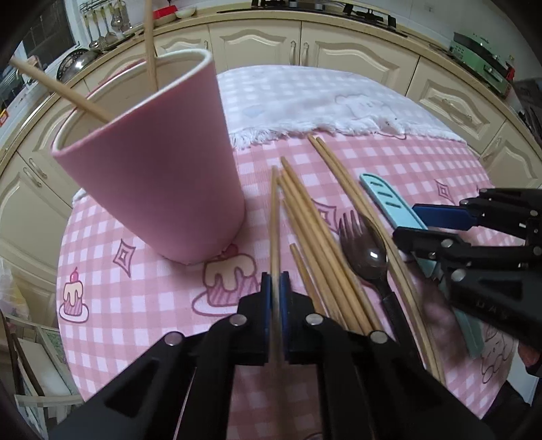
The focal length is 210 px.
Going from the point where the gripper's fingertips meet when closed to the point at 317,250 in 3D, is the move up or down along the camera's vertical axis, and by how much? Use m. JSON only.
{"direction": "up", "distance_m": 0.019}

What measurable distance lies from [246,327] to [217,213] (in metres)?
0.061

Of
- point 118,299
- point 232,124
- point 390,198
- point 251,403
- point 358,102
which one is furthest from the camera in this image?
point 358,102

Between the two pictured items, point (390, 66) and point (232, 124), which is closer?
point (232, 124)

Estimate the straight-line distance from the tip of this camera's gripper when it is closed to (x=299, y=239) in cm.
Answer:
3.3

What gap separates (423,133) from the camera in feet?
0.663

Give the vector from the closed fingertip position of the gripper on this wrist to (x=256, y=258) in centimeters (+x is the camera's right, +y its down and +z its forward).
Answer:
(-1.1, -1.3, 0.6)

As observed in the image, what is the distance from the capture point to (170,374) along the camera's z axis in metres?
0.048

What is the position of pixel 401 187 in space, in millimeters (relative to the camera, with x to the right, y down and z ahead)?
(118, -36, 164)

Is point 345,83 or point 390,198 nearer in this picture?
point 390,198

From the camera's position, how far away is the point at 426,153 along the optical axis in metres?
0.187

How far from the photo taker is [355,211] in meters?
0.151

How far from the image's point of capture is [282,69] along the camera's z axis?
267 mm

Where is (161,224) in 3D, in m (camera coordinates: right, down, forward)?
(-0.052, -0.001, 0.088)

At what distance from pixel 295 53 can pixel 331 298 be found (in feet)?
2.678

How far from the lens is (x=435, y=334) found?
10.5 centimetres

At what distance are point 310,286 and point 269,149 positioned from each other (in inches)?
4.90

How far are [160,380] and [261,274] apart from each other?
0.307 feet

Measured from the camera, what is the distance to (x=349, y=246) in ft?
0.439

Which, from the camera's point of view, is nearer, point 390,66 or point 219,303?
point 219,303

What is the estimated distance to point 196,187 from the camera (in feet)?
0.275

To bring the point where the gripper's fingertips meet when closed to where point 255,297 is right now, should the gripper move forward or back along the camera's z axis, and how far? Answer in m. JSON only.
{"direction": "back", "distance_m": 0.033}

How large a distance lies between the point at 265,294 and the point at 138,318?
98 millimetres

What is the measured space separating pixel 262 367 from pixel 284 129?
19.6 cm

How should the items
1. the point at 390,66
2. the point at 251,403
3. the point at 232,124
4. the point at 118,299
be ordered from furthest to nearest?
the point at 390,66 → the point at 232,124 → the point at 118,299 → the point at 251,403

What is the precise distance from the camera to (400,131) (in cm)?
19.8

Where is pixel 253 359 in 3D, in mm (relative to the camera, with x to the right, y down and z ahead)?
(-7, 49, 66)
